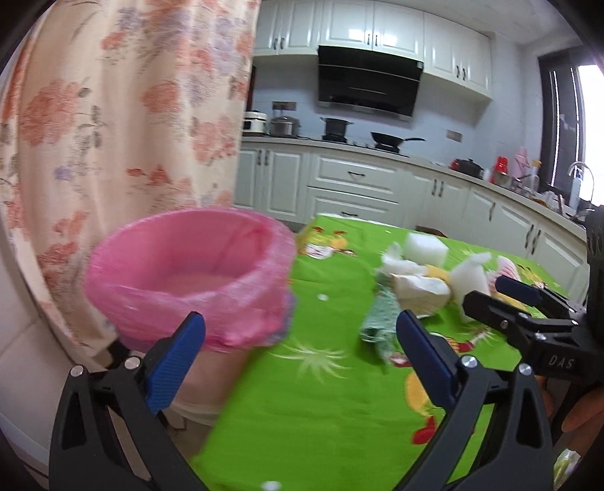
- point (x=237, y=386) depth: 179 millimeters
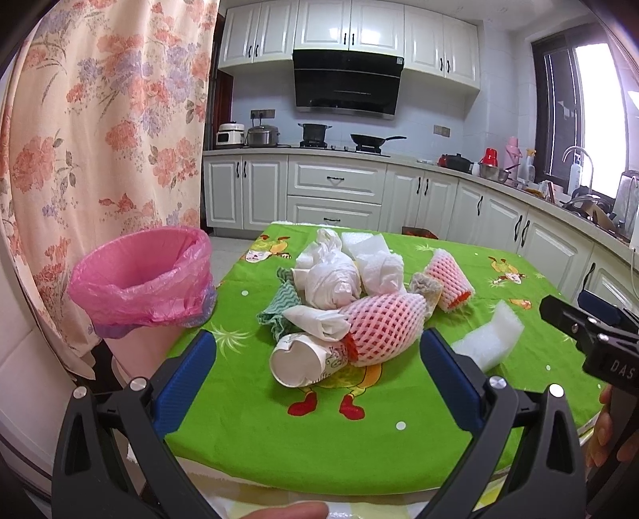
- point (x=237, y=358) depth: 260 millimeters
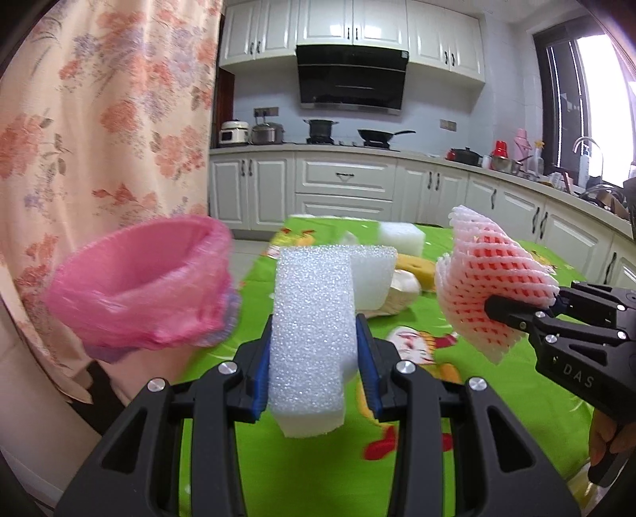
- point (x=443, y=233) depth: 534 millimeters
